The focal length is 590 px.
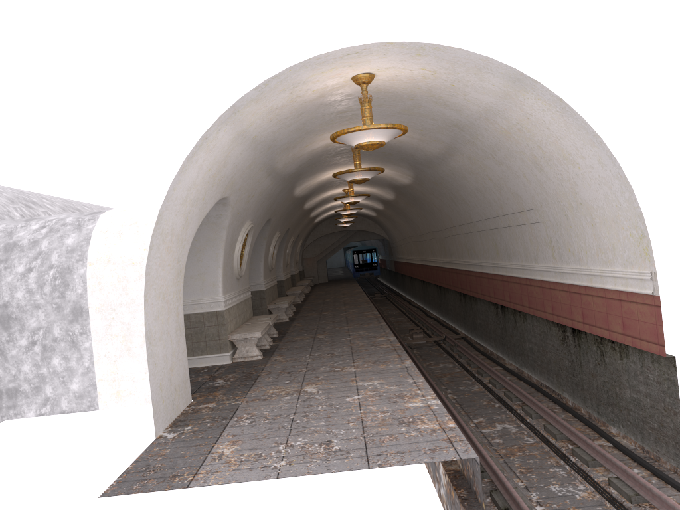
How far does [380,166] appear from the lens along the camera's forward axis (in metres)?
15.3

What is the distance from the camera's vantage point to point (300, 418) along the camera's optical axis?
659cm

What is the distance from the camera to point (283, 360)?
10.4 metres

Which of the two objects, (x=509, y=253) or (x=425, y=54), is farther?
(x=509, y=253)

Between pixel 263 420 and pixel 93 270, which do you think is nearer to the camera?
pixel 263 420

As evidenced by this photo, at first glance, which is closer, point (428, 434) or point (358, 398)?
point (428, 434)

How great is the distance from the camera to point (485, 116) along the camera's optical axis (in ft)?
27.1

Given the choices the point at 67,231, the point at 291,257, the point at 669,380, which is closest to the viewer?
the point at 669,380

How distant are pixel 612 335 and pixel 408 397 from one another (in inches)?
113

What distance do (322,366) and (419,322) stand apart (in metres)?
12.0

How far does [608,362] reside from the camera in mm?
8056

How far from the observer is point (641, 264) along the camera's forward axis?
6.69 meters

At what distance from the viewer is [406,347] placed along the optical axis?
49.5 ft

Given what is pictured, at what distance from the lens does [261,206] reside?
12.9 metres

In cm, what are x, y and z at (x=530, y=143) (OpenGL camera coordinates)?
(260, 152, -801)

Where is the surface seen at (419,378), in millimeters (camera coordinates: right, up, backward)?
(1064, -1661, -7898)

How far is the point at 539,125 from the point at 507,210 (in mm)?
3686

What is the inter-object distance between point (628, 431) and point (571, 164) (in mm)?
3562

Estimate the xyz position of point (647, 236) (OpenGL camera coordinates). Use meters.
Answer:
(3.36, 0.20, -6.44)

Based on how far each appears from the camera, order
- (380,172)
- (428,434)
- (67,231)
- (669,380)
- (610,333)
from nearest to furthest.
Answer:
(428,434), (669,380), (610,333), (67,231), (380,172)

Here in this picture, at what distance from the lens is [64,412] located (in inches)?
316

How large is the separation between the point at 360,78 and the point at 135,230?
3.80 meters

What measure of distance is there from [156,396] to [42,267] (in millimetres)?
2954
